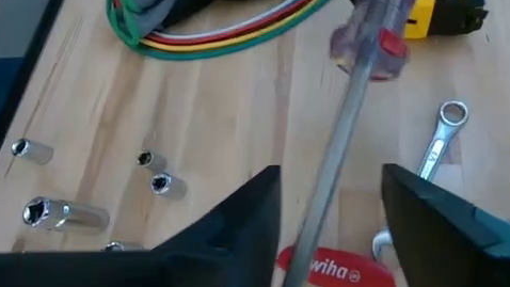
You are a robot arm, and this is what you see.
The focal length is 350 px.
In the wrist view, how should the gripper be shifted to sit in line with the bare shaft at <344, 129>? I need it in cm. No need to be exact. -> right by 0 cm, up by 2 cm
